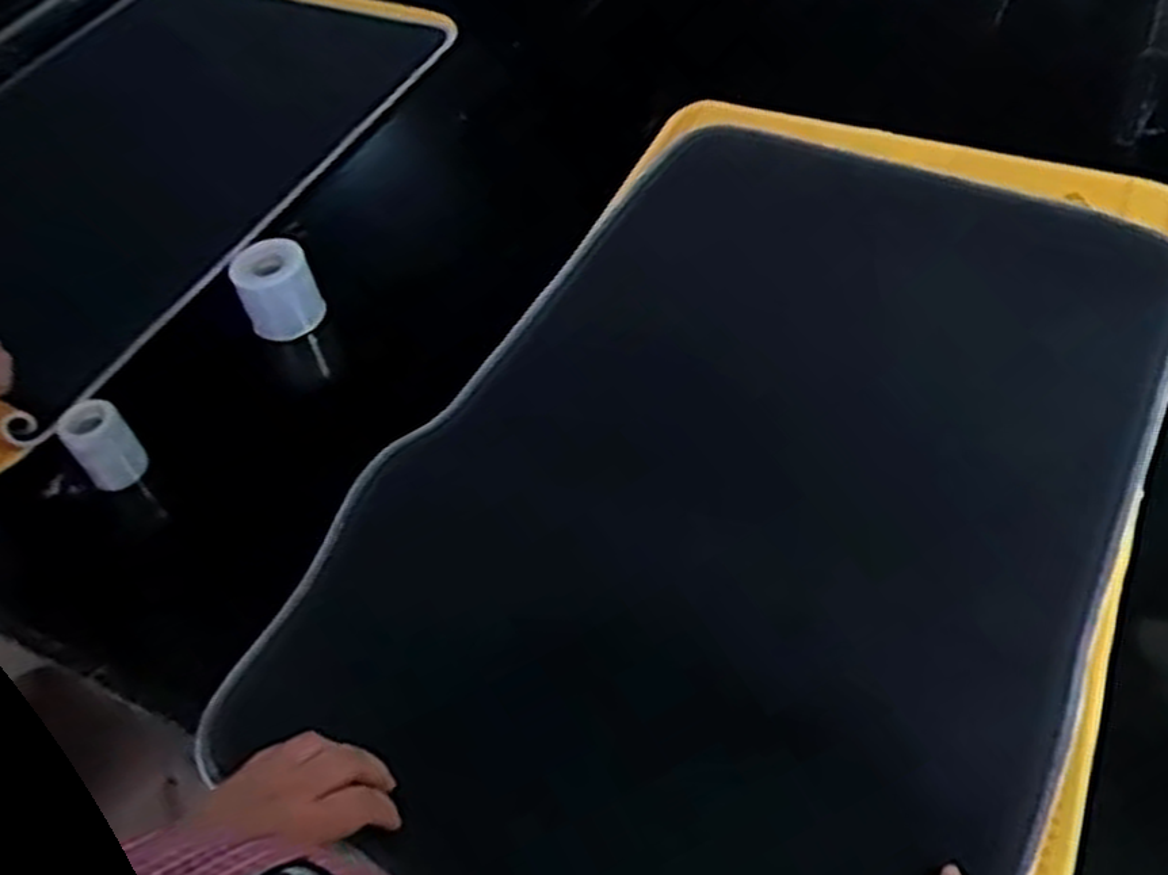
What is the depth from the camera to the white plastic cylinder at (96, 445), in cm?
81.6
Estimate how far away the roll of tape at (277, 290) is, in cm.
91.3
